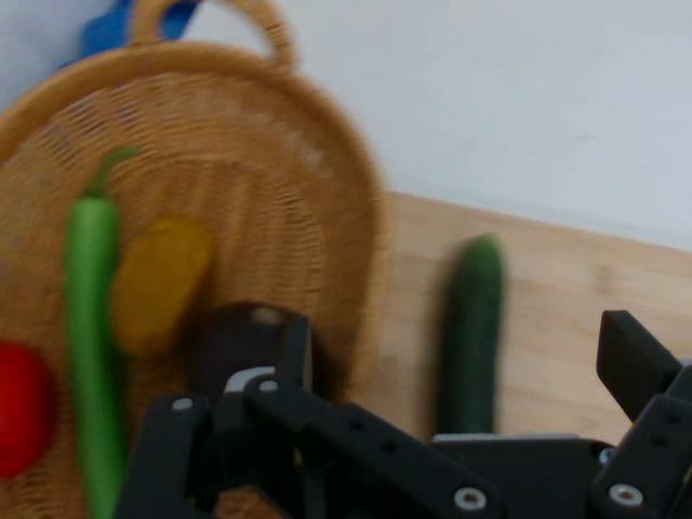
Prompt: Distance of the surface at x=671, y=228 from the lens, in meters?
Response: Approximately 0.454 m.

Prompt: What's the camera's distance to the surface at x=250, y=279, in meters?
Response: Approximately 0.422 m.

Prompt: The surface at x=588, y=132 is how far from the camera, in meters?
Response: Approximately 0.488 m.

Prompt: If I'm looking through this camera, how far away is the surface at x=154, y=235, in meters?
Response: Approximately 0.382 m.

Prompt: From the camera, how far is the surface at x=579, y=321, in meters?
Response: Approximately 0.414 m.

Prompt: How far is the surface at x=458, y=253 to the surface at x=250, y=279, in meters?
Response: Approximately 0.139 m.

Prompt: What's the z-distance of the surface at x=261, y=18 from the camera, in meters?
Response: Approximately 0.404 m.

